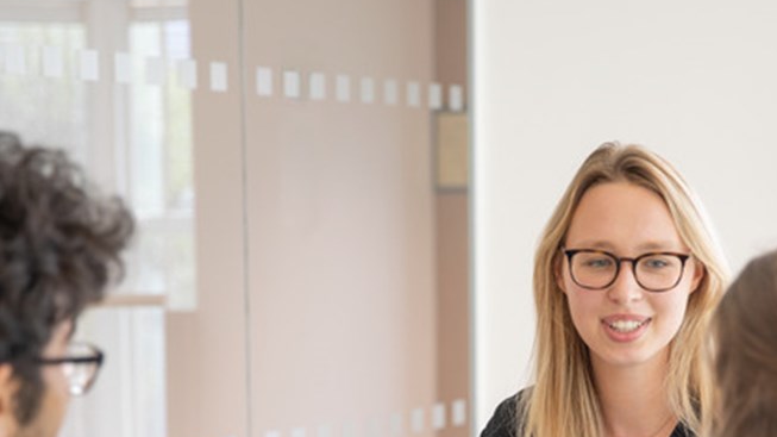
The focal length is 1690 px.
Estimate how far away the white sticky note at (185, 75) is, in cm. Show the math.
Endpoints: (186, 57), (187, 90)
Physical size ≈ 7.7 cm
Size in the image = √((187 − 186)² + (90 − 57)²) = 33 px
Distance = focal length × physical size / size in the image = 1690 × 7.7 / 33 = 394.3 cm
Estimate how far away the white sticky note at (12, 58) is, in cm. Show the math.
Endpoints: (12, 43), (12, 74)
Physical size ≈ 6.6 cm
Size in the image = 74 − 43 = 31 px
Distance = focal length × physical size / size in the image = 1690 × 6.6 / 31 = 359.8 cm
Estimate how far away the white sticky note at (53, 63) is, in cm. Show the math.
Endpoints: (52, 45), (52, 78)
Physical size ≈ 7.2 cm
Size in the image = 78 − 45 = 33 px
Distance = focal length × physical size / size in the image = 1690 × 7.2 / 33 = 368.7 cm
